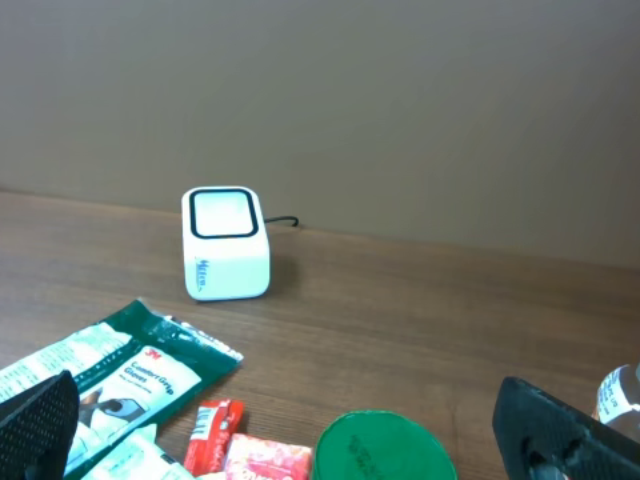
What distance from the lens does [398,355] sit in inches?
15.80

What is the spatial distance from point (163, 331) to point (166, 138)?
1.091 feet

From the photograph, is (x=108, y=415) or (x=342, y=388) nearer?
(x=108, y=415)

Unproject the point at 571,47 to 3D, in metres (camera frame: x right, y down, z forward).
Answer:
(0.284, -0.219, 0.509)

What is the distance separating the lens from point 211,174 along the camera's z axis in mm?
630

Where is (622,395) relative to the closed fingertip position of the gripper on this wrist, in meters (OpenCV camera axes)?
(0.132, 0.029, 0.092)

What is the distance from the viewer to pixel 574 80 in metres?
0.524

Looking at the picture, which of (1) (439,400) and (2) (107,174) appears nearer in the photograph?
(1) (439,400)

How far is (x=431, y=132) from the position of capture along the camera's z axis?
0.569 metres

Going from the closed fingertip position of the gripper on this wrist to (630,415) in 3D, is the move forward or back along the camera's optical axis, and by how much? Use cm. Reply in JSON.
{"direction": "forward", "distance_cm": 8.6}

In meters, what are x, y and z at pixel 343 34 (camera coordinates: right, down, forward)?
(0.028, -0.251, 0.529)

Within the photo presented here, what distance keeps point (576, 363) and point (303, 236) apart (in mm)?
350

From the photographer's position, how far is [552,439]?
3.09 inches

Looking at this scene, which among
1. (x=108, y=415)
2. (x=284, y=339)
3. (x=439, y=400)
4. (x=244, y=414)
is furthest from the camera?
(x=284, y=339)

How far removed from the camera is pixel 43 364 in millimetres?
327

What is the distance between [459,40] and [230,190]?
0.322 m

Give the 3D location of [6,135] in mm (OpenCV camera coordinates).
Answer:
(-499, -167, 644)

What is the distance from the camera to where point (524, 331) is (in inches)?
17.85

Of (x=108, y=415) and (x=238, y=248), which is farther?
(x=238, y=248)

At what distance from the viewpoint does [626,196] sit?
0.576 m

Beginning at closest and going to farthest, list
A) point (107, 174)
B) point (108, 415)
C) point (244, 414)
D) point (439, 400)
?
1. point (108, 415)
2. point (244, 414)
3. point (439, 400)
4. point (107, 174)

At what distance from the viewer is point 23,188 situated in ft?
2.238

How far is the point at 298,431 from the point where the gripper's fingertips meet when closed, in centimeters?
24.3

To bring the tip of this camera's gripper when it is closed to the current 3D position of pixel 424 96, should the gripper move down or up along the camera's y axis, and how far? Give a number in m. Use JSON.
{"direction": "up", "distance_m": 0.214}

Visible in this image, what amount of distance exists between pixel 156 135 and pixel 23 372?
39.3 cm

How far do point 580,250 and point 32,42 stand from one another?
0.815 metres

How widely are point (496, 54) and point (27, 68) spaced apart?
638 millimetres
